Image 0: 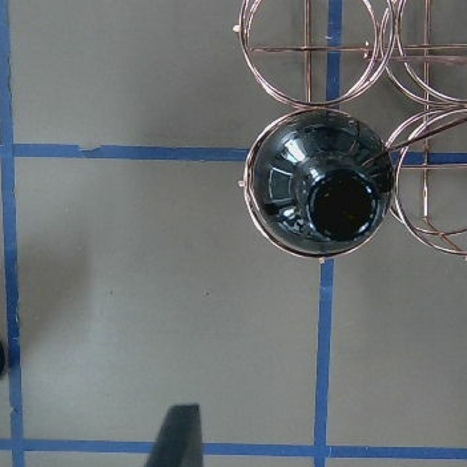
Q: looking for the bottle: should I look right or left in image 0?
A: right
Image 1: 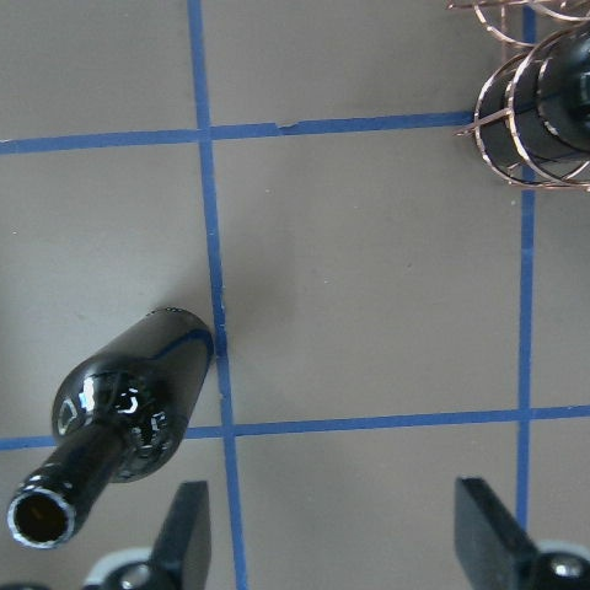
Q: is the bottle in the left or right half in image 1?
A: left
